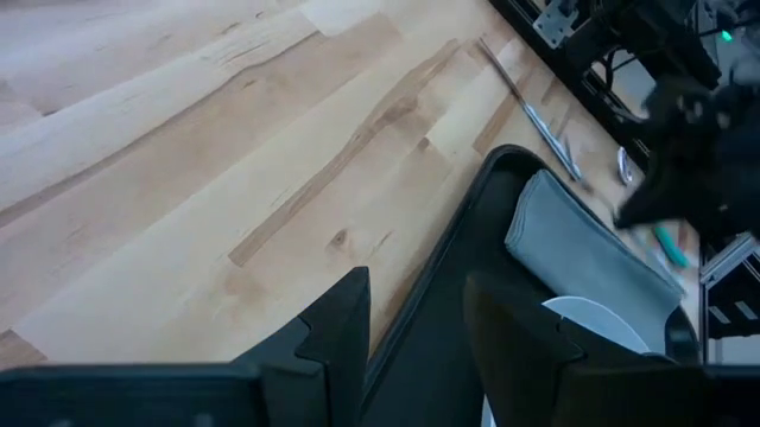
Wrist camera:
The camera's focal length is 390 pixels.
Q1. Vertically, in the gripper's view, how far is the black tray near (423, 389) from the jaws' center line? Give it in inches.
A1. 6.3 inches down

Q2. Measured only along the gripper's pointing direction, how far away from the fingertips is the black tray near (423, 389)? Give it in inches.
A2. About 4.9 inches

Q3. Ignoring left-right and up-down, how far ahead of the fingers along the gripper's axis is the grey napkin near (565, 247)? Give it in inches.
A3. About 11.2 inches

Q4. What lateral correction lines the TCP up with the black tray near (423, 389)? Give it in inches.
A4. 0.7 inches right

Q5. What's the horizontal offset of the grey napkin near (565, 247) from the tool tip in this view? Give it in inches.
A5. 7.4 inches right

